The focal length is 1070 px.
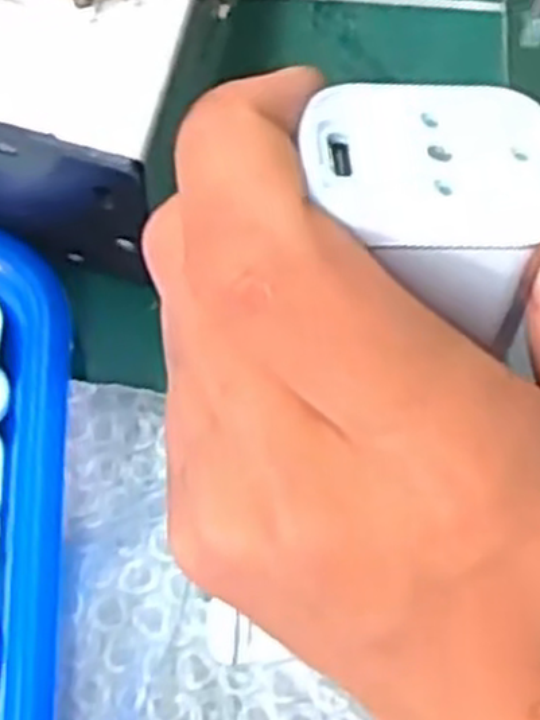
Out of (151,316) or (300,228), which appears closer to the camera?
(300,228)

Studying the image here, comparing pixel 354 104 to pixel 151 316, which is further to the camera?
pixel 151 316

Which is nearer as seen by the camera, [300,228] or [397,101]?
[300,228]

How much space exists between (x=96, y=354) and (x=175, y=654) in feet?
0.275

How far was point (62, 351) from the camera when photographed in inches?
10.62

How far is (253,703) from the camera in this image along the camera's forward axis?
0.879 ft

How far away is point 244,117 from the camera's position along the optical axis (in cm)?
15.2

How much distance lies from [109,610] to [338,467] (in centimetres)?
13.4

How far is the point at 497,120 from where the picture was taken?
0.539 feet

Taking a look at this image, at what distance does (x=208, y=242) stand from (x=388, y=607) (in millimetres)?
66

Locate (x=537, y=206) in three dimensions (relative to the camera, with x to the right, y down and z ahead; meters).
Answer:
(0.039, -0.022, 0.156)

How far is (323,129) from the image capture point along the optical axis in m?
0.160

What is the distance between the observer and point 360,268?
0.487 feet

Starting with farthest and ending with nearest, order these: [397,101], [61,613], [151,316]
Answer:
[151,316] → [61,613] → [397,101]

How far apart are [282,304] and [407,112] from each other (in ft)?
0.135

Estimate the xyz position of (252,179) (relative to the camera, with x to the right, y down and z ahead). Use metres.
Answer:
(-0.002, -0.024, 0.147)

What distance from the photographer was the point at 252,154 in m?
0.149

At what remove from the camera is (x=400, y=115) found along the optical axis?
0.164 metres

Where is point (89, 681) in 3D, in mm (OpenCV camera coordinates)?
(-45, 81, 267)

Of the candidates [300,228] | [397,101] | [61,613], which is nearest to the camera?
[300,228]

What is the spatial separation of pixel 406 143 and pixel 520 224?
0.021 metres

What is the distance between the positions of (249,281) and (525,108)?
5.5 cm

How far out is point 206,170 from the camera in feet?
0.488
